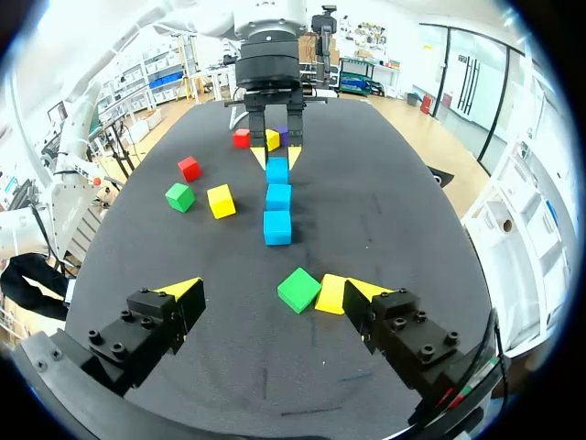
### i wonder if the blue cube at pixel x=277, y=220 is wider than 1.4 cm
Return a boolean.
True

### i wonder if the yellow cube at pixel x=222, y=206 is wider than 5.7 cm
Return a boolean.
False

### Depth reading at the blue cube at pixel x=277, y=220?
21.7 cm

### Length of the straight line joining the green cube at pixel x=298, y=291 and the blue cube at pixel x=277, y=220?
8.4 cm

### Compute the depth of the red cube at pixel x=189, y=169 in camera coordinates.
29.9 cm

